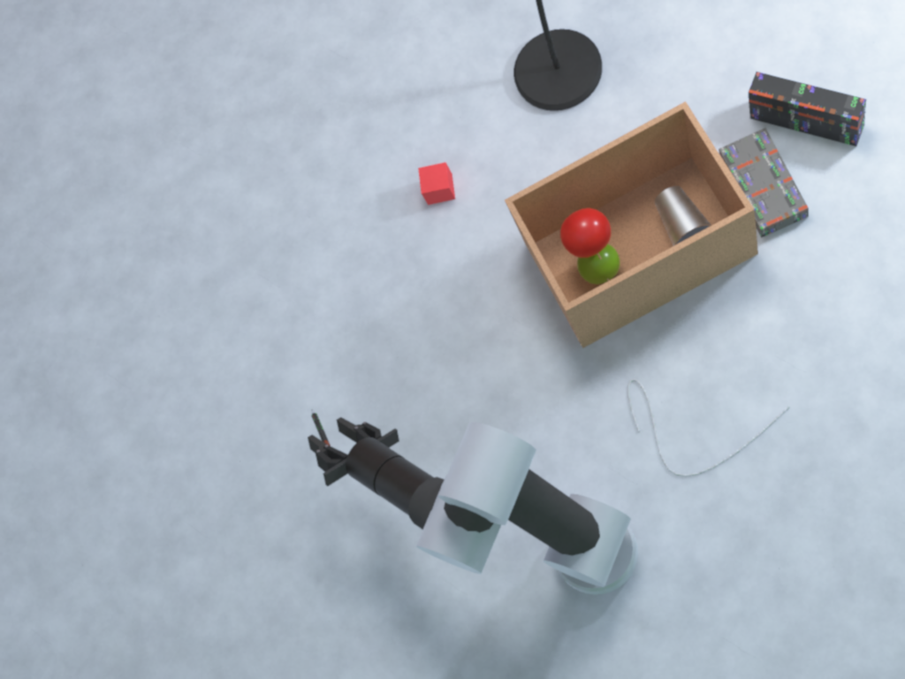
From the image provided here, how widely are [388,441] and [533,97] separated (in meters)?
0.652

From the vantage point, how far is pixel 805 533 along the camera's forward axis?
209.3 cm

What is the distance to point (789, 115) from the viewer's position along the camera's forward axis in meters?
2.248

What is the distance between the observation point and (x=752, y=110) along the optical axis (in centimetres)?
228.0

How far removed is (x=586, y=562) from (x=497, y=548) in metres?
0.211

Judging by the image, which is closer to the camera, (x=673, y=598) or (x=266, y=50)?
(x=673, y=598)

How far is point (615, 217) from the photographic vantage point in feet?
7.570

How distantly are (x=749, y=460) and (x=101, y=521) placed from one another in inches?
39.76

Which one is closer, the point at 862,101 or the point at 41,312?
the point at 862,101

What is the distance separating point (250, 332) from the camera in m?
2.390

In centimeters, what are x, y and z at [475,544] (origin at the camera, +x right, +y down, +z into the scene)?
(2.9, 25.9, 187.9)

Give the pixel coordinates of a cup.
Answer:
(680, 215)

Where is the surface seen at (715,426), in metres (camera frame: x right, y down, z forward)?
(0.385, 0.127, 2.171)

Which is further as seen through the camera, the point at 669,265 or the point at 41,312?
the point at 41,312

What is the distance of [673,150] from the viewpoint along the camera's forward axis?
2.261m

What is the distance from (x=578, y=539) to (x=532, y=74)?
0.814 m

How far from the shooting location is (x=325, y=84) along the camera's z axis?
98.70 inches

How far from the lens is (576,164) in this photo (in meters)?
2.166
